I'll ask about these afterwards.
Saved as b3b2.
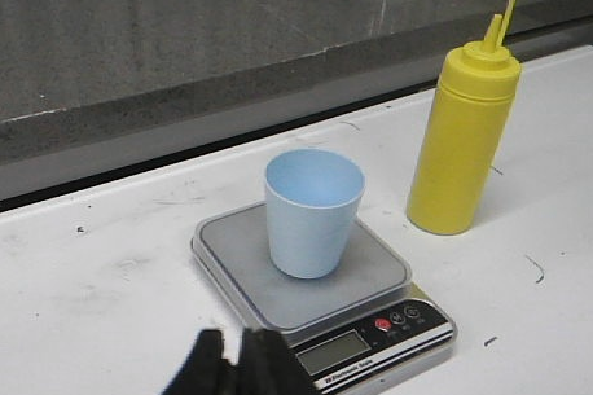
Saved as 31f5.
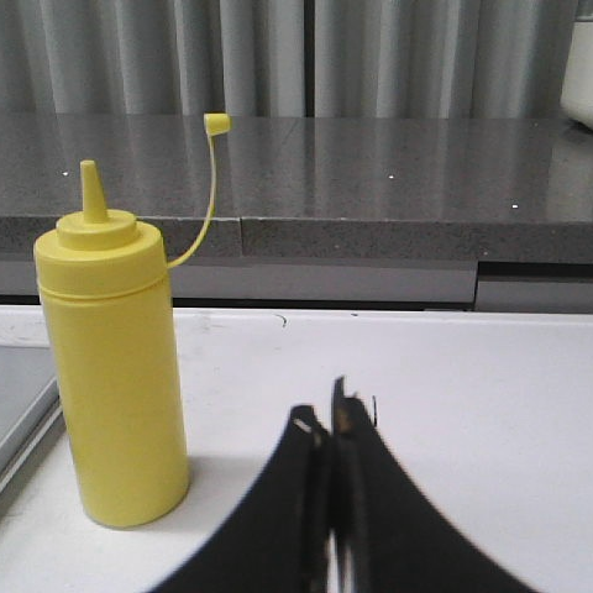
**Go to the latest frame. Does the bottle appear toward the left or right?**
Left

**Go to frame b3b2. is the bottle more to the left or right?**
Right

